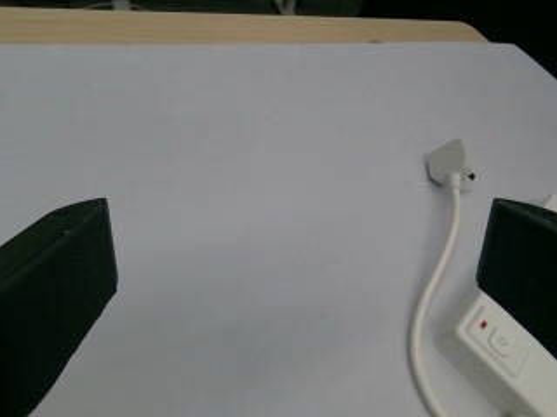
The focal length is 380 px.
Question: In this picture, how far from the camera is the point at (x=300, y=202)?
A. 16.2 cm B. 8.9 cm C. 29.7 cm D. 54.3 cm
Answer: C.

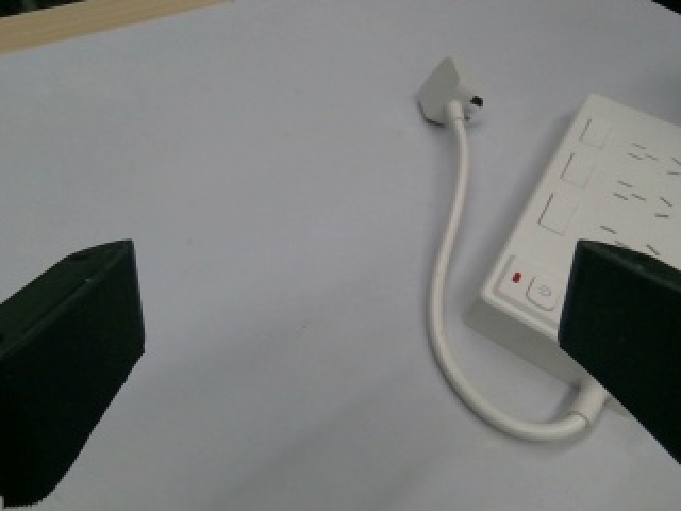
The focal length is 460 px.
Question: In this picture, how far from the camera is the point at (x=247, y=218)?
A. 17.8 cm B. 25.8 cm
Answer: B.

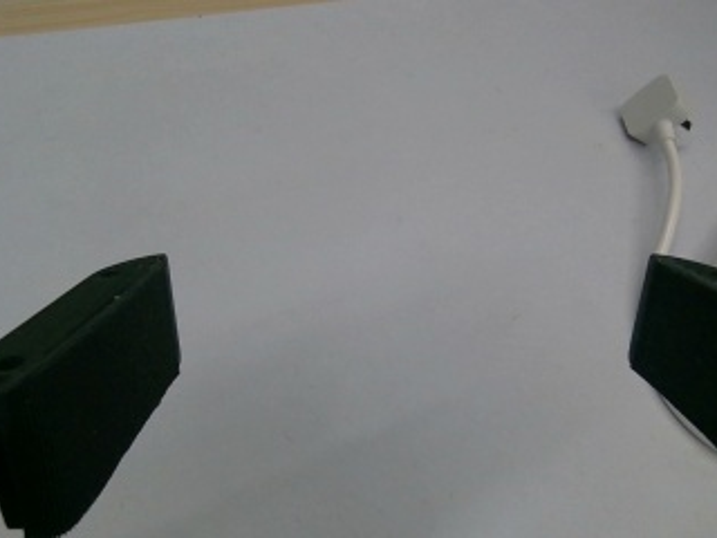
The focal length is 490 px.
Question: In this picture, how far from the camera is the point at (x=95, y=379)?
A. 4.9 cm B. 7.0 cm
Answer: B.

